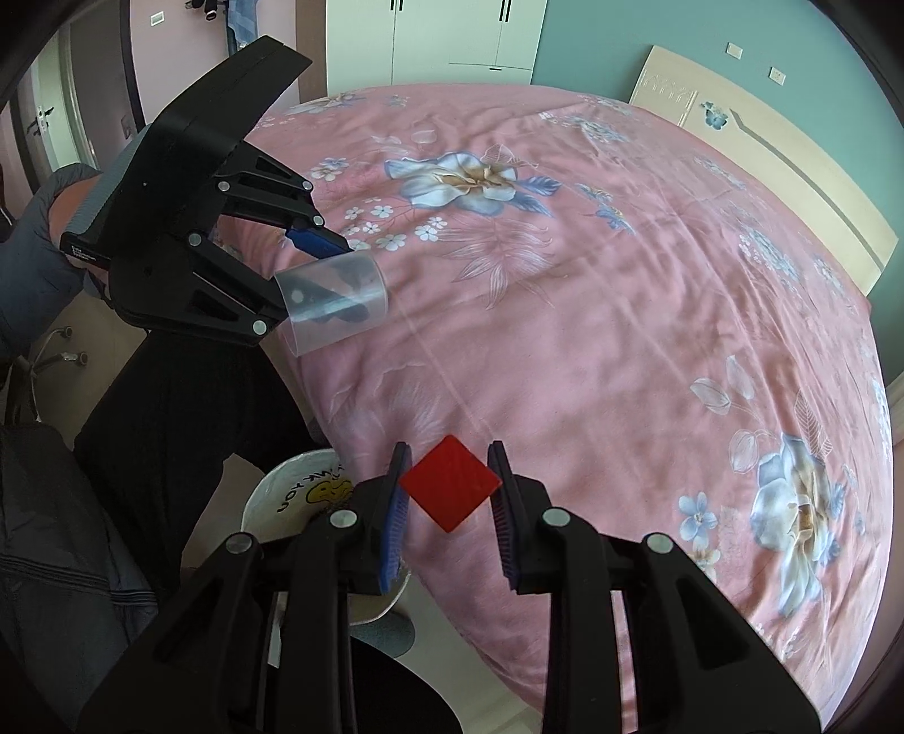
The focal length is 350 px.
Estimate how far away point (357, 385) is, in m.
0.271
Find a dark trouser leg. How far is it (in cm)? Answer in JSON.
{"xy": [190, 403], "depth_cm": 33.2}
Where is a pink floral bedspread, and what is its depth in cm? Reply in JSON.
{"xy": [604, 299], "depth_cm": 32.1}
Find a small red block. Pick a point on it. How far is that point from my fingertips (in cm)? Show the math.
Where the fingertips would meet: at (450, 465), depth: about 12.9 cm
Small red block: at (450, 483), depth: about 8.6 cm
Forward = object depth - fingertip depth = 8.6 - 12.9 = -4.3 cm
Right of the fingertips: about 0.0 cm
Down from the fingertips: about -0.7 cm
Distance = sqrt(forward^2 + right^2 + down^2) = sqrt((-4.3)^2 + 0.0^2 + (-0.7)^2) = 4.4 cm
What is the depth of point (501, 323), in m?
0.279
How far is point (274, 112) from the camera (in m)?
0.637
